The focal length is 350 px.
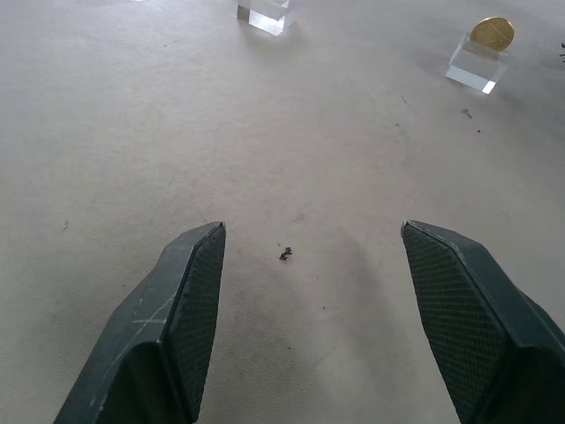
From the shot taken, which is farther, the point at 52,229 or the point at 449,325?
the point at 52,229

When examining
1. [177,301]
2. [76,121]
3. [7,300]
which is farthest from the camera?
[76,121]

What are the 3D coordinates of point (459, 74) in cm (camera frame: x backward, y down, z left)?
(-21.7, -8.7, -11.1)

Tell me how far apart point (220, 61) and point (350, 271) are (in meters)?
0.133

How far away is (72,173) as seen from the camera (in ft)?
0.417

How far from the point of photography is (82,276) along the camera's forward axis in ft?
0.346

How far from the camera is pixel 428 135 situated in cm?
17.9

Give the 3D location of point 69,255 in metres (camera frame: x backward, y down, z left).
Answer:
(-0.109, 0.013, 0.067)

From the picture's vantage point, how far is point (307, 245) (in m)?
0.127

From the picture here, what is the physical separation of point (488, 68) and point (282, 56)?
0.412 ft

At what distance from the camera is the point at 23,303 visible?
98 mm

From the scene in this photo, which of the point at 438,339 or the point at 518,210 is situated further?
the point at 518,210

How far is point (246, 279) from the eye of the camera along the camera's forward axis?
4.52 inches

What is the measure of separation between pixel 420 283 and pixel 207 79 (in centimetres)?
13.8

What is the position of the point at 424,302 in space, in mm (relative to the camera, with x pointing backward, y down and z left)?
(-96, 25, -39)

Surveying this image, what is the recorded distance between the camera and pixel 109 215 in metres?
0.119

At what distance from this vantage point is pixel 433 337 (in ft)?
0.286

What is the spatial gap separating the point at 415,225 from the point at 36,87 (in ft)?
0.543

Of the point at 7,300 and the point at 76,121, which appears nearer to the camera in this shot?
the point at 7,300

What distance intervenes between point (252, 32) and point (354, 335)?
0.183 m

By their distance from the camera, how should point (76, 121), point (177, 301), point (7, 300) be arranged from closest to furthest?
1. point (177, 301)
2. point (7, 300)
3. point (76, 121)

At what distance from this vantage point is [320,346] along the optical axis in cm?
10.6

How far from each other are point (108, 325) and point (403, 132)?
0.160 meters
